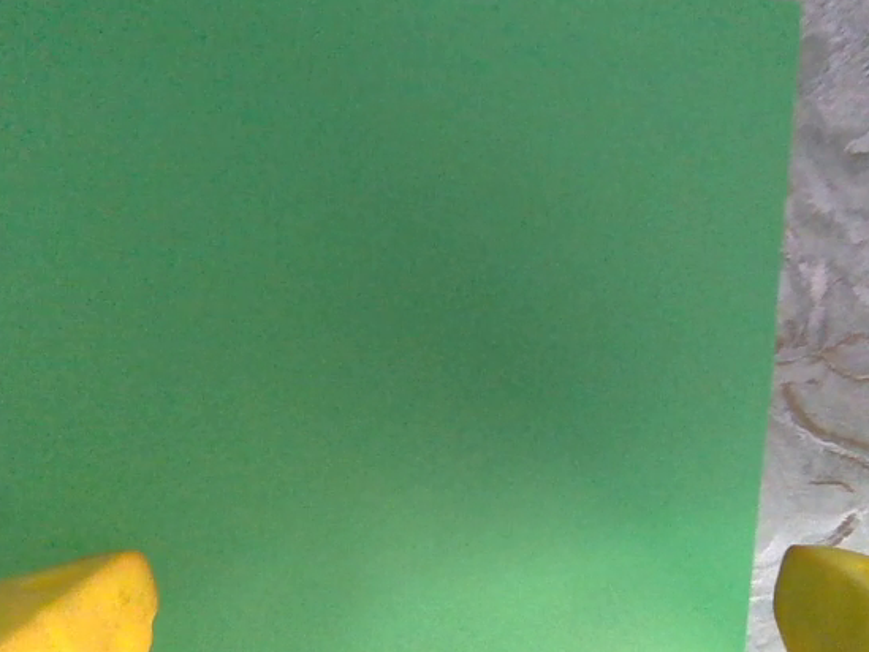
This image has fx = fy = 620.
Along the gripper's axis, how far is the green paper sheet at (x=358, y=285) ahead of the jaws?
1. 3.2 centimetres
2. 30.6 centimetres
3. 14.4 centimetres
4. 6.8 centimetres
1.
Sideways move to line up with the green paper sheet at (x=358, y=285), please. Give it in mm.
left by 18 millimetres
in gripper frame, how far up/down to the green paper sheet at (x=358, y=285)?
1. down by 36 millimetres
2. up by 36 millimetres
2.
